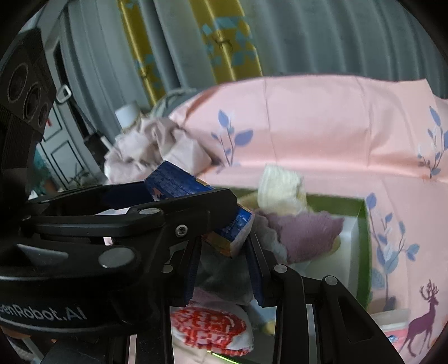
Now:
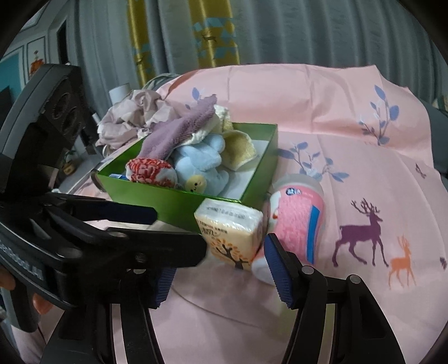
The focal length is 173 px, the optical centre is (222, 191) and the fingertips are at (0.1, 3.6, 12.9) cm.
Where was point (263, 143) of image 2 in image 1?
[348, 220]
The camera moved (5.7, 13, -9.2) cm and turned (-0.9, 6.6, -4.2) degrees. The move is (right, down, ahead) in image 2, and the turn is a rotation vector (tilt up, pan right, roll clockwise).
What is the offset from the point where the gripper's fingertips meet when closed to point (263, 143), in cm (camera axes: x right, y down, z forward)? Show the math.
In image 1: (348, 220)
Lens distortion: too large to triangulate
Estimated depth ≈ 29.7 cm
Right of the camera ≈ 7.3 cm
Down from the camera ≈ -8.7 cm
Offset = (right, down, depth) - fingertips = (7.3, -8.7, 29.7) - (0.1, 3.6, 12.9) = (7.2, -12.3, 16.8) cm
Would the fingertips close on that exact spot? no
